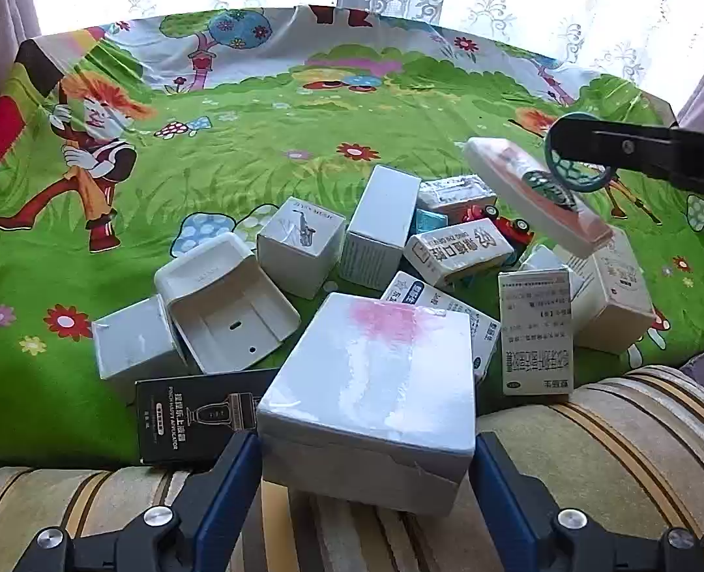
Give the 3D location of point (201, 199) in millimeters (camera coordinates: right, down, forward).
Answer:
(-122, -72, 309)

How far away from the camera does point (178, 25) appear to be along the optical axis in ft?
1.60

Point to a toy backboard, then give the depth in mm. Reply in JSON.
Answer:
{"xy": [540, 197], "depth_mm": 133}

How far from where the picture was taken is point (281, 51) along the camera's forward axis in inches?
21.21

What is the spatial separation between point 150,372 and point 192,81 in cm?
44.6

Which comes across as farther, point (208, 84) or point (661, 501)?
point (208, 84)

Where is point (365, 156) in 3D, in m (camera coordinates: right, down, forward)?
(0.012, -0.124, 0.373)

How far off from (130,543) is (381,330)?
0.11 meters

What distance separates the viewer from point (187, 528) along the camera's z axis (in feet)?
0.23

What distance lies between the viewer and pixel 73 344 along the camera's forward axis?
0.20m

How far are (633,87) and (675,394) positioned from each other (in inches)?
22.72

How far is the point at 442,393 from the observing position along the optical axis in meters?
0.12

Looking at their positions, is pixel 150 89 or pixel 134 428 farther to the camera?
pixel 150 89

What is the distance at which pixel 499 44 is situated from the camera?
633 mm

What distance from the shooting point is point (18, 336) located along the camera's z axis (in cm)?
18.0

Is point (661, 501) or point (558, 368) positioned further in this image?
point (558, 368)

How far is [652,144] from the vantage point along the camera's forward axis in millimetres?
101
